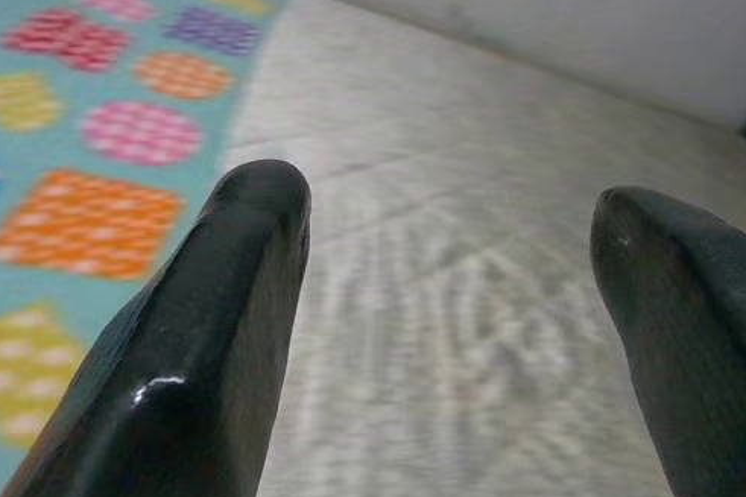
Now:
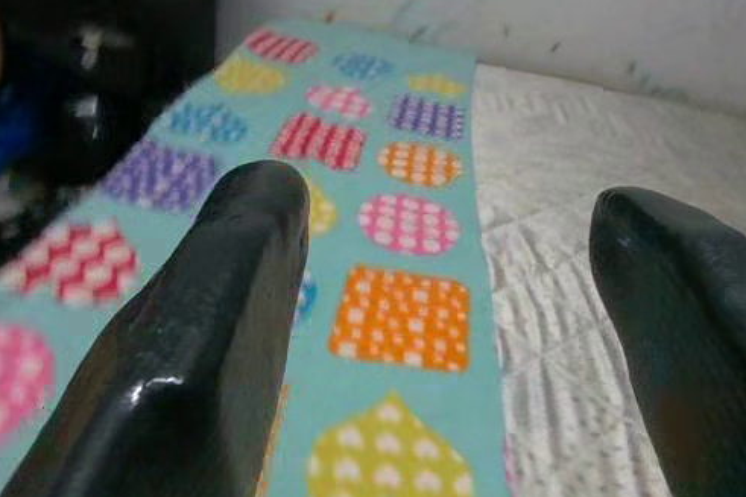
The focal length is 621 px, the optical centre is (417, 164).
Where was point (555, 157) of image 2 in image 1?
[342, 86]
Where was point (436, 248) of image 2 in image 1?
[165, 159]
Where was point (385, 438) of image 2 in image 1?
[10, 344]
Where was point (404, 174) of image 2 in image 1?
[159, 83]
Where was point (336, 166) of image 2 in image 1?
[77, 66]
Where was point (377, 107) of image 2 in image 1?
[157, 13]
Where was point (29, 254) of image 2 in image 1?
out of view
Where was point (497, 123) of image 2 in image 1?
[292, 47]
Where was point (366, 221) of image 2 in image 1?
[90, 124]
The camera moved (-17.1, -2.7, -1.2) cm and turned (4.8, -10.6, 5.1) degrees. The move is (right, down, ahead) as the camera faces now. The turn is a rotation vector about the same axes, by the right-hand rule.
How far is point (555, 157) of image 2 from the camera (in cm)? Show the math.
Same point in image 1: (342, 86)
Lens distortion: small
With the camera's turn undone = (342, 86) rotated by (-4.8, 10.6, -5.1) degrees = (453, 141)
Disparity in x = 453 − 555 = -102 px
Pixels from centre = 453 − 417 = 36 px
Depth = (focal length × move right − pixels from centre × move ahead) ÷ disparity = (621 × (-17.1) − 36 × (-1.2)) ÷ (-102) = (-10619.1 − (-43.2)) ÷ (-102) = -10575.9 ÷ (-102) = 103.7 cm
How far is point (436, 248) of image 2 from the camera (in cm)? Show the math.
Same point in image 1: (165, 159)
Lens distortion: small
With the camera's turn undone = (165, 159) rotated by (-4.8, 10.6, -5.1) degrees = (293, 226)
Disparity in x = 293 − 436 = -143 px
Pixels from centre = 293 − 417 = -124 px
Depth = (focal length × move right − pixels from centre × move ahead) ÷ disparity = (621 × (-17.1) − (-124) × (-1.2)) ÷ (-143) = (-10619.1 − 148.8) ÷ (-143) = -10767.9 ÷ (-143) = 75.3 cm
